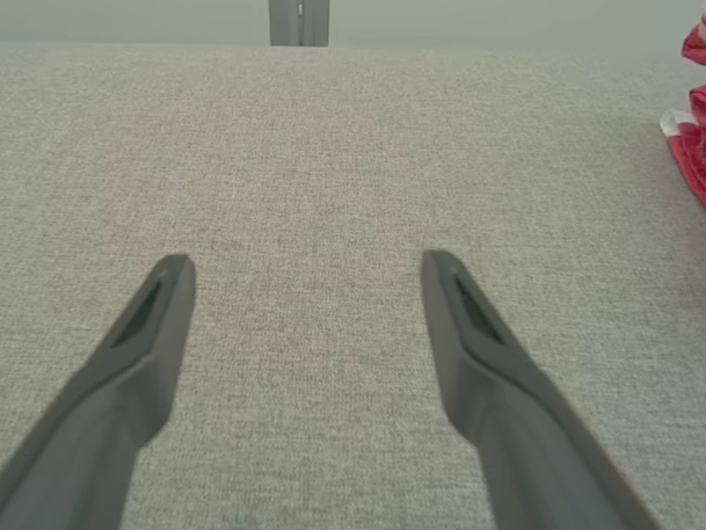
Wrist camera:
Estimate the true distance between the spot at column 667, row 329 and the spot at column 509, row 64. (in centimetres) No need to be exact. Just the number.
22

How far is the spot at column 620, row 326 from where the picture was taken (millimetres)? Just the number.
220

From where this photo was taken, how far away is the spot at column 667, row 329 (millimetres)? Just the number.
222

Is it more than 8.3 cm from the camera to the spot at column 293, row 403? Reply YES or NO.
YES

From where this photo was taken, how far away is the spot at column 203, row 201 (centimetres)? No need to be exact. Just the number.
25

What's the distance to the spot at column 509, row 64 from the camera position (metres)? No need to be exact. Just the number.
0.38

